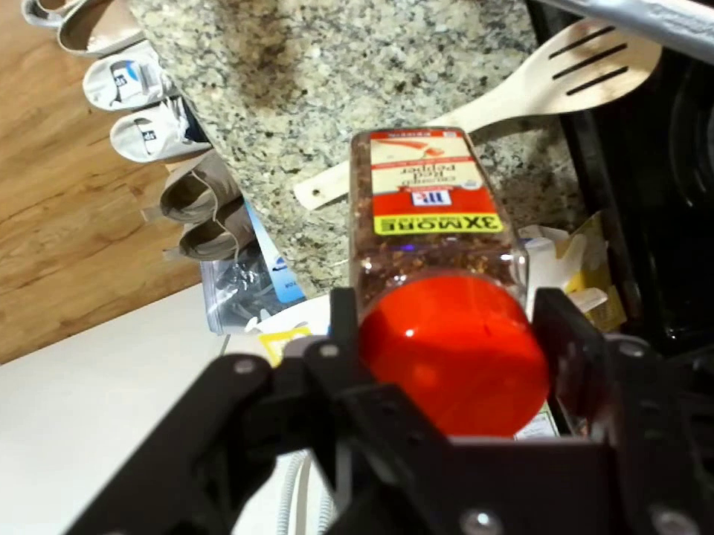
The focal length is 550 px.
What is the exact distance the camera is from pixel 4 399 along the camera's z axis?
1493 millimetres

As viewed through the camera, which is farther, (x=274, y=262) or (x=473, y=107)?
(x=274, y=262)

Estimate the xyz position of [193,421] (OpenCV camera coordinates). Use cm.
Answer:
(-3.0, 2.8, 9.9)

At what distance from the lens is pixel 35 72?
129.1 centimetres

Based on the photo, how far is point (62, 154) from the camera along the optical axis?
1386 millimetres

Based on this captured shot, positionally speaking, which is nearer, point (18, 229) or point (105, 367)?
point (105, 367)

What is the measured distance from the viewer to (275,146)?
0.48 m

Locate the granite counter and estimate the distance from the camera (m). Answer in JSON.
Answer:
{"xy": [332, 75], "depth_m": 0.448}

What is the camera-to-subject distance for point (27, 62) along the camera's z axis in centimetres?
128.1

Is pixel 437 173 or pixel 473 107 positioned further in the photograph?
pixel 473 107

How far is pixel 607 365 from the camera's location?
0.12 metres

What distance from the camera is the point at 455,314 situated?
0.15m

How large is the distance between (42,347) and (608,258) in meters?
1.73

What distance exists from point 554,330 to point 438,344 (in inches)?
1.36

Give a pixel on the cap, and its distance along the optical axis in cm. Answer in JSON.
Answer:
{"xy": [454, 360], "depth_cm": 14.4}

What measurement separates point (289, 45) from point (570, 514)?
1.391ft

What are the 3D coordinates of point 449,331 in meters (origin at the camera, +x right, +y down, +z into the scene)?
(0.024, 0.017, 0.144)

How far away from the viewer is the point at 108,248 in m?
1.52

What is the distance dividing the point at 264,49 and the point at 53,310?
1.48 metres
